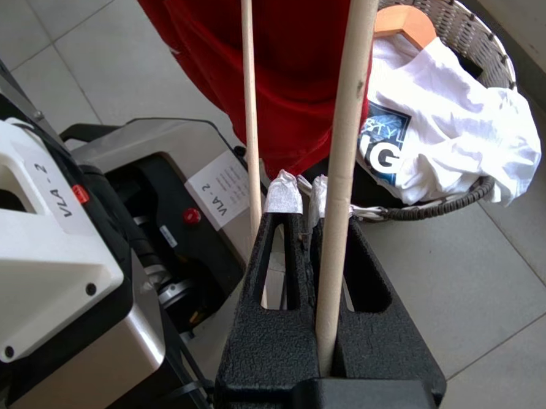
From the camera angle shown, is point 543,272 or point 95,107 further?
point 95,107

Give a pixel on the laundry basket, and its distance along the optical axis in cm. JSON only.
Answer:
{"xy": [432, 212], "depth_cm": 47.6}

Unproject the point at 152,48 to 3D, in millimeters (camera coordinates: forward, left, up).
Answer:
(1023, 317, 410)

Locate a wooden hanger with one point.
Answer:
[404, 22]

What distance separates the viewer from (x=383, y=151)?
0.543 m

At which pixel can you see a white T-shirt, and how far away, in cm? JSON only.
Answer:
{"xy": [447, 135], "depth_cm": 53.3}

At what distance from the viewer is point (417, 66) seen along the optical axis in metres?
0.566

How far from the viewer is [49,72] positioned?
104.3 centimetres

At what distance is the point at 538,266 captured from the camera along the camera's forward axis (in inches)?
32.25

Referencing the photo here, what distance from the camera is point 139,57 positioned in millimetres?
1023

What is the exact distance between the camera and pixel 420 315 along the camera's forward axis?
0.836 metres

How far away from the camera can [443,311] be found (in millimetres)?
829

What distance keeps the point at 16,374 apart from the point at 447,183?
513mm

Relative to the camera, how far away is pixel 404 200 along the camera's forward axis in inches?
21.10

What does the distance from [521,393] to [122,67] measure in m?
1.187

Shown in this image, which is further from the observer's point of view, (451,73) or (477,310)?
(477,310)

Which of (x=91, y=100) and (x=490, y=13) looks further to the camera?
(x=91, y=100)

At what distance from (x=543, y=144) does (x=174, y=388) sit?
90.5cm

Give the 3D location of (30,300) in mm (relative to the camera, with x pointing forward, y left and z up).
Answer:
(315, 196, -78)

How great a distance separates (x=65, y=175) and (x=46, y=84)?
32.08 inches
